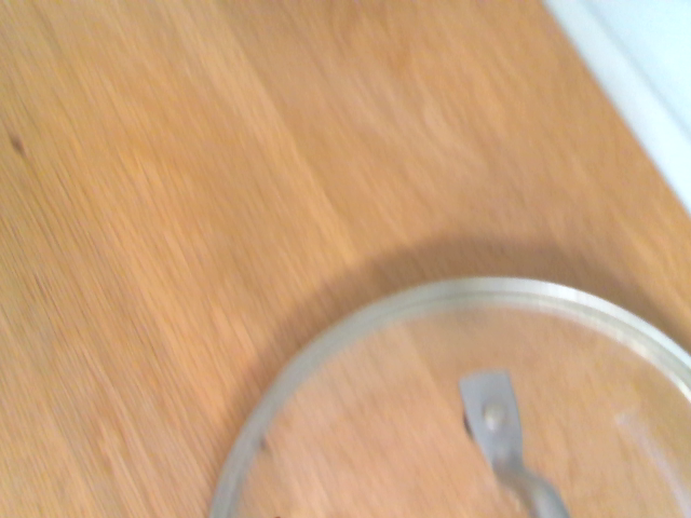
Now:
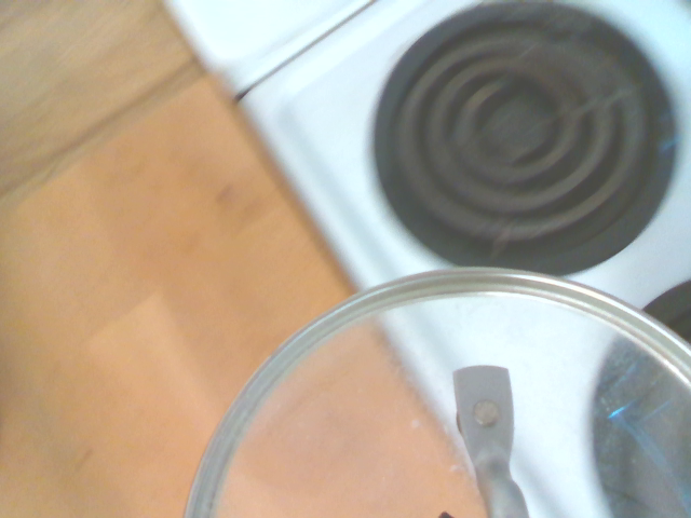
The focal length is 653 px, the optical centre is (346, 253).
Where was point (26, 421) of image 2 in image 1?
out of view
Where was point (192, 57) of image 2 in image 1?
out of view
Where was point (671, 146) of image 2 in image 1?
out of view
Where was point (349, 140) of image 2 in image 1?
out of view
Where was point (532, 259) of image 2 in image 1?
out of view
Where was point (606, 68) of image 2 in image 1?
out of view
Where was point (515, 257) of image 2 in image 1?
out of view
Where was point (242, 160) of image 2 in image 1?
out of view
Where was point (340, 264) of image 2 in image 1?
out of view
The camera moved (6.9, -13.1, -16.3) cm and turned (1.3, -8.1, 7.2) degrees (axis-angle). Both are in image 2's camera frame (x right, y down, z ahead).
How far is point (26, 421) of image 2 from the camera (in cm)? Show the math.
Same point in image 1: out of view, so can't triangulate
Depth ≈ 39.6 cm
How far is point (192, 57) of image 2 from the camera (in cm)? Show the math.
Same point in image 1: out of view, so can't triangulate
Depth ≈ 44.0 cm
